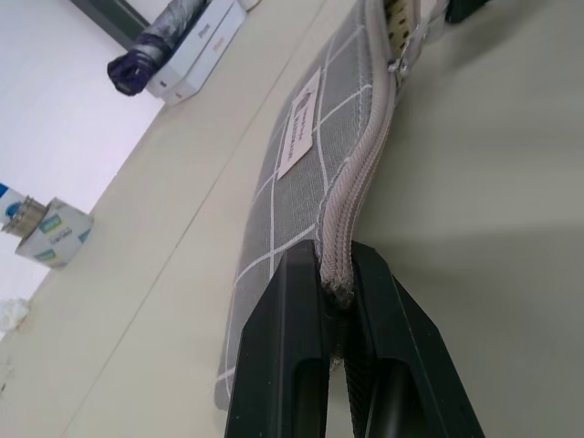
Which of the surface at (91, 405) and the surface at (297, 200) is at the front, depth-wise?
surface at (297, 200)

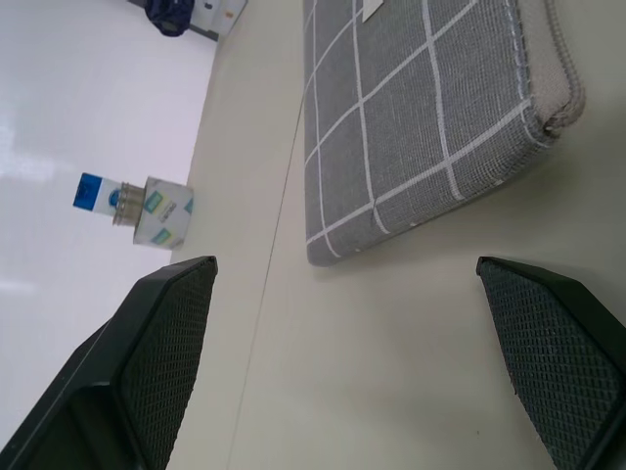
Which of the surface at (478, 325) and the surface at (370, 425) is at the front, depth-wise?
surface at (478, 325)

